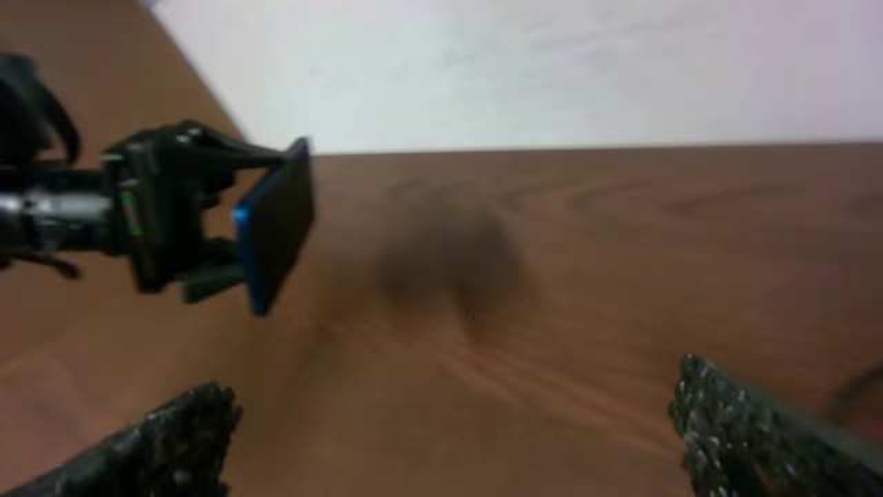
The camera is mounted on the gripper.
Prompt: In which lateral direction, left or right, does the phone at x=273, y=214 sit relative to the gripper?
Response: I'd say left.

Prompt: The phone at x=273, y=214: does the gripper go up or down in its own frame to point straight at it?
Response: Go down.

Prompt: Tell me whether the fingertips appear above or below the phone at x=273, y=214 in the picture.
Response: In the picture, the fingertips are below the phone at x=273, y=214.

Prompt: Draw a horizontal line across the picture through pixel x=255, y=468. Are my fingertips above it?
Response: Yes.

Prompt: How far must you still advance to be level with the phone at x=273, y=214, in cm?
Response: 18.8 cm ahead.

